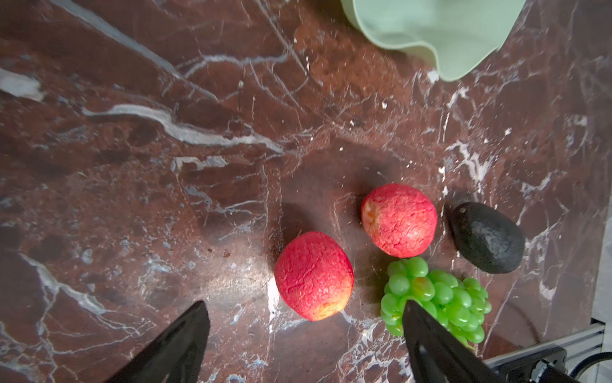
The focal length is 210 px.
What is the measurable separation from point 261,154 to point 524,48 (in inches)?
15.68

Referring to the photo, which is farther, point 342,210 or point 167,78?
point 342,210

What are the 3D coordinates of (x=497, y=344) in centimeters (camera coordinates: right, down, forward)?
(29.3, 22.0, 32.6)

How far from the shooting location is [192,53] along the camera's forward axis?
150 mm

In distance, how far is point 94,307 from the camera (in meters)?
0.14

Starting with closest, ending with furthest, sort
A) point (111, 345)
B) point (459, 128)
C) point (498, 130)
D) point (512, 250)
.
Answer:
point (111, 345), point (512, 250), point (459, 128), point (498, 130)

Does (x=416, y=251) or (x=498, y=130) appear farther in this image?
(x=498, y=130)

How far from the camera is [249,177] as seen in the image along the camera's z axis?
170mm

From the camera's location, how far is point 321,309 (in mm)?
144

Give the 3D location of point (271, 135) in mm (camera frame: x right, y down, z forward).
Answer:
(-27, -41, 175)

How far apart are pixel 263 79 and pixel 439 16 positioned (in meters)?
0.19

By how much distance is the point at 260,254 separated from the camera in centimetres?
17.9

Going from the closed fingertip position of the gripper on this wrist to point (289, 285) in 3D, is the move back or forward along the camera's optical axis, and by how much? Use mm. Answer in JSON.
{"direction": "forward", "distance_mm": 52}

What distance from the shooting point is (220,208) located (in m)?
0.16

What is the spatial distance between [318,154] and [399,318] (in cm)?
15.0

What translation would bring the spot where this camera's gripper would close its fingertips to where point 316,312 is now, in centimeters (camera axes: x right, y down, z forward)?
(0.9, 2.6, 5.0)

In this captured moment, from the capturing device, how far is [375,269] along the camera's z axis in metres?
0.23

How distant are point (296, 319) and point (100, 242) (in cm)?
15.7

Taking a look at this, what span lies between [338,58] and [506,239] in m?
0.24

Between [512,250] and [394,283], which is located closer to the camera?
[394,283]

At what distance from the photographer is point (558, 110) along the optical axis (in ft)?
1.14

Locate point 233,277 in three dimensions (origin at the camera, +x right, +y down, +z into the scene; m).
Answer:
(-0.057, 0.065, 0.171)

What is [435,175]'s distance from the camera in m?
0.25

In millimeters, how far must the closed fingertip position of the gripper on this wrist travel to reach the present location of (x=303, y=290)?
48

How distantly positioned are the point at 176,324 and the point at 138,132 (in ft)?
0.40

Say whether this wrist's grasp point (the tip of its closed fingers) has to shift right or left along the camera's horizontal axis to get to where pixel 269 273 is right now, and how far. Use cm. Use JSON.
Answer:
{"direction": "left", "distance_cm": 2.9}

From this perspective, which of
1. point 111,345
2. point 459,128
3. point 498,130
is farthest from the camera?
point 498,130
